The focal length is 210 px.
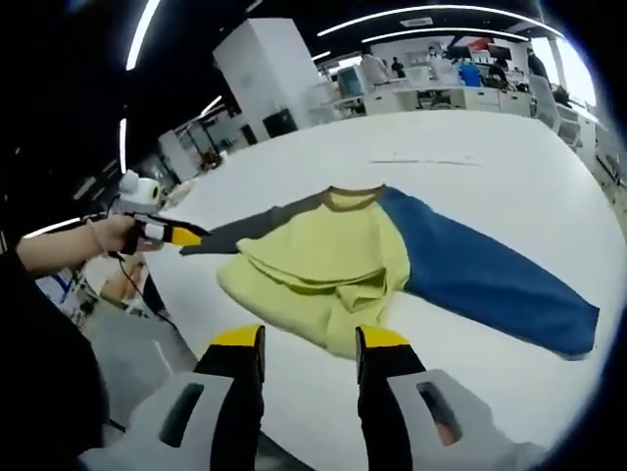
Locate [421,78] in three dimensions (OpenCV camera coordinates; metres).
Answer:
(1.169, -1.644, 1.445)

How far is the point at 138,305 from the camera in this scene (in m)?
0.848

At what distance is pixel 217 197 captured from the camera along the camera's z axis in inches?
31.75

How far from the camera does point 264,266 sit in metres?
0.340

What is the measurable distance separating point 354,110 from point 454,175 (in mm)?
4328

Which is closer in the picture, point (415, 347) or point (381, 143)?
point (415, 347)

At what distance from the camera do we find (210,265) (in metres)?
0.429

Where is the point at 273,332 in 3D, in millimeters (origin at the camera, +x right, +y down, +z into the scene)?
(-46, 124, 245)

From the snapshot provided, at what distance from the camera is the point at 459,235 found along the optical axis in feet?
0.764

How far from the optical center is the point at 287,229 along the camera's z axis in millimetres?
403

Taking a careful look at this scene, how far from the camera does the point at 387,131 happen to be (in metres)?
0.647

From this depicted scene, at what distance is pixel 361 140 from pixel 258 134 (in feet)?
10.068

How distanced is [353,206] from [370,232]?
0.283 ft

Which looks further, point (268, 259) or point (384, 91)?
point (384, 91)

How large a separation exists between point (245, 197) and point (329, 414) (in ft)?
2.072

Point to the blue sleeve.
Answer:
(490, 275)

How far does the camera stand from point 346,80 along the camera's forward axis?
1903 mm

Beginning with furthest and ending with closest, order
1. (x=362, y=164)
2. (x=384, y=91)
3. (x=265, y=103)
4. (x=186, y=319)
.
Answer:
(x=265, y=103) > (x=384, y=91) > (x=362, y=164) > (x=186, y=319)
